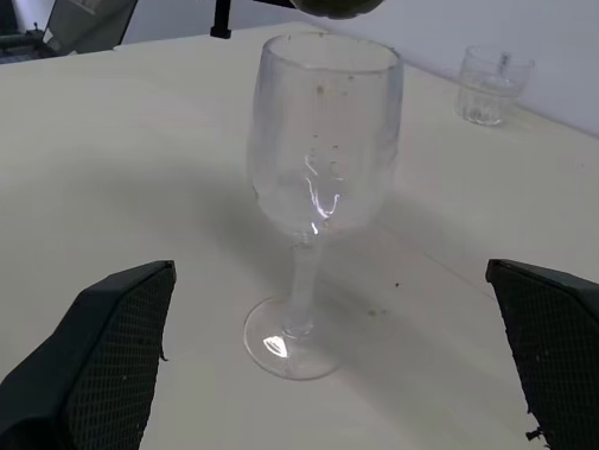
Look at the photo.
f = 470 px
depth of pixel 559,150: 567 mm.
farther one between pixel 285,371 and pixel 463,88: Pixel 463,88.
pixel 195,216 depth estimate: 381 mm.
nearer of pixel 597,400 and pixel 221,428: Pixel 597,400.
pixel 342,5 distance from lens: 217 mm.
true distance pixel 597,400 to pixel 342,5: 197 mm.
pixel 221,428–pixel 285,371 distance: 50 mm.
